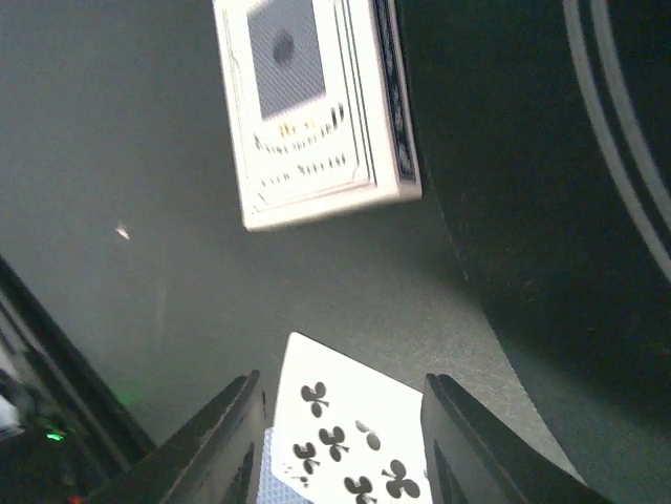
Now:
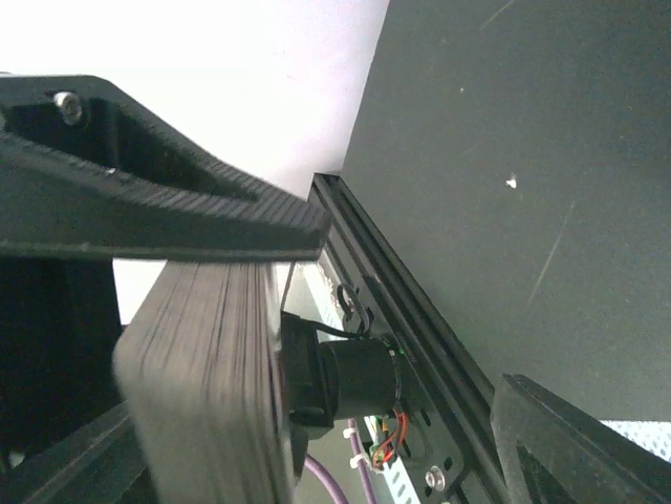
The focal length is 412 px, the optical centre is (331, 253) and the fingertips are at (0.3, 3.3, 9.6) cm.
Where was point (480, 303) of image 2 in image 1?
[126, 358]
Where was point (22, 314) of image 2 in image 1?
out of view
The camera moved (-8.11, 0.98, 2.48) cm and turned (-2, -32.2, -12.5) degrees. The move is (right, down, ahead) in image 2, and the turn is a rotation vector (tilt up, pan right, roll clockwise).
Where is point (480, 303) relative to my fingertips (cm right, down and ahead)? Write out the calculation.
Match in image 1: (126, 358)
Lens distortion: small
Corrected for the turn = (126, 358) rotated by (2, 32.2, 12.5) degrees = (357, 314)
Parallax in x = 357 − 480 = -123 px
Pixels from centre = 357 − 331 = 26 px
Depth = (focal length × move right − pixels from centre × move ahead) / parallax = (412 × (-8.11) − 26 × 2.48) / (-123) = (-3341.32 − 64.48) / (-123) = -3405.8 / (-123) = 27.7 cm
Right of the camera = (x − centre x) × depth / focal length = (480 − 331) × 27.7 / 412 = 10.0 cm
Down from the camera = (y − centre y) × depth / focal length = (303 − 253) × 27.7 / 412 = 3.4 cm
From the fingertips = (right, down, depth) − fingertips = (10.0, 3.4, 27.7) − (0.3, 3.3, 9.6) = (9.7, 0.1, 18.1) cm
If I closed now, would that point be between the fingertips? no
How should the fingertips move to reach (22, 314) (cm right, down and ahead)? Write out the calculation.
Match in image 1: out of view, so can't triangulate
Depth ≈ 9.7 cm
Right of the camera ≈ -7.4 cm
Down from the camera ≈ 1.5 cm
From the fingertips = (right, down, depth) − fingertips = (-7.4, 1.5, 9.7) − (0.3, 3.3, 9.6) = (-7.7, -1.8, 0.1) cm
If I closed now, would that point be between the fingertips? no
